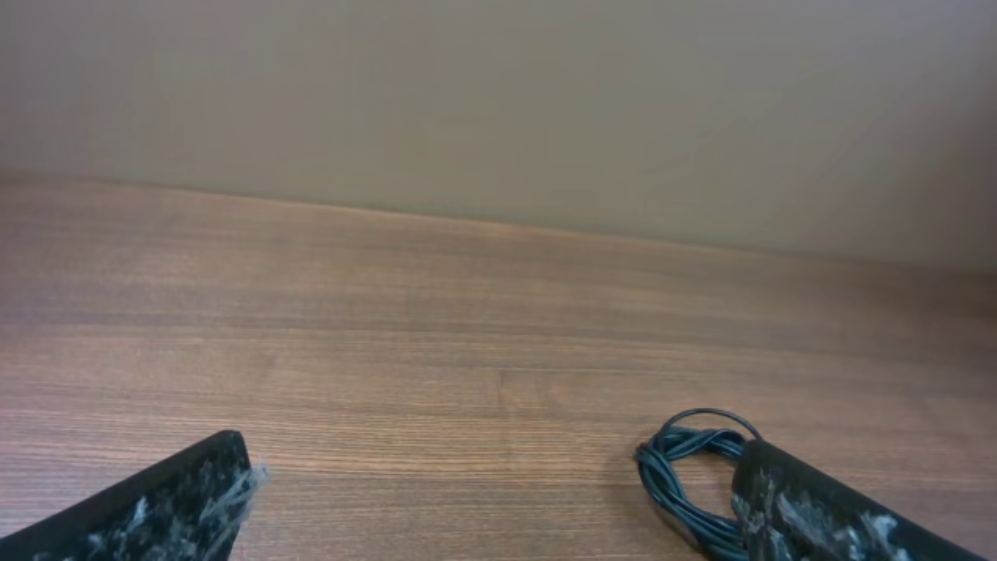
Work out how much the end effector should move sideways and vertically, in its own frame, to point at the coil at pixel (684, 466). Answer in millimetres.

123 mm to the right / 185 mm down

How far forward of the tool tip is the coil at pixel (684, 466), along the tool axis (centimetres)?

About 17.6 cm

